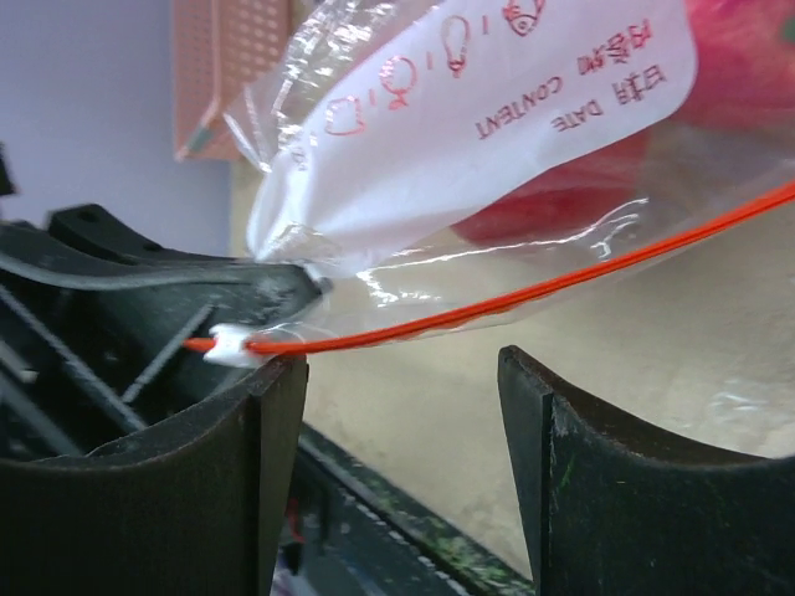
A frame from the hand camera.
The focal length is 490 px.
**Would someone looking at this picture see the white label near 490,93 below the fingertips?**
No

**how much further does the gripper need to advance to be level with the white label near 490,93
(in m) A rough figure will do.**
0.03 metres

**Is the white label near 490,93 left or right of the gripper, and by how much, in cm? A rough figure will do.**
Right 2 centimetres

